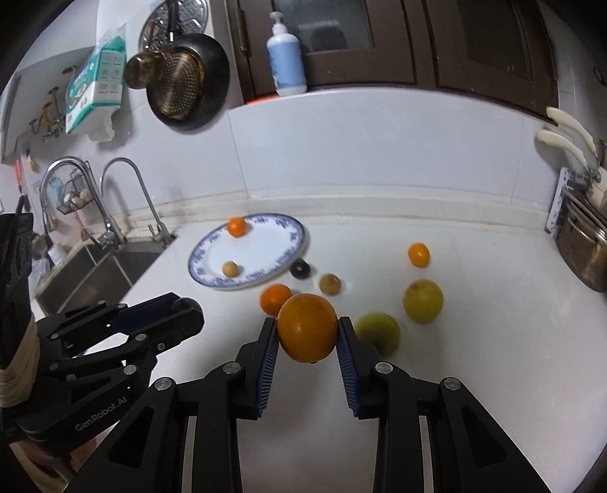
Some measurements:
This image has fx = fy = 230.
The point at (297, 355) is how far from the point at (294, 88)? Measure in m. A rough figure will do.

My estimate is 0.43 m.

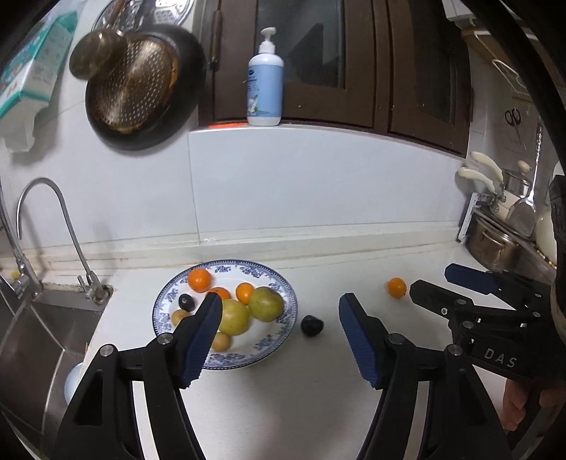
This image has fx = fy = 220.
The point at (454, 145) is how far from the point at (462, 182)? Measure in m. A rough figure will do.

My estimate is 0.12 m.

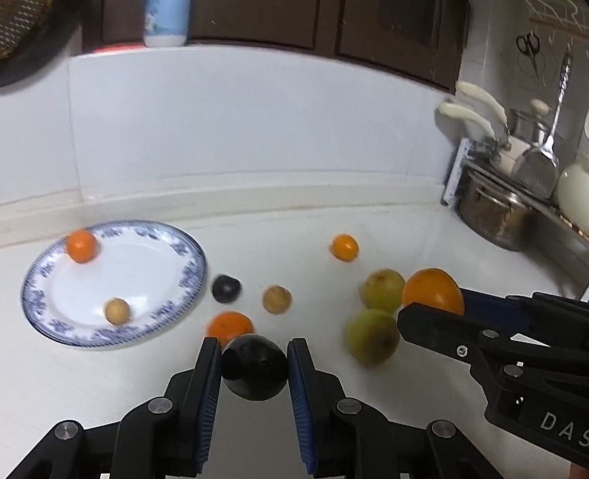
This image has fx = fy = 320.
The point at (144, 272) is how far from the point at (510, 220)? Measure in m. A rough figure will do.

My estimate is 0.65 m.

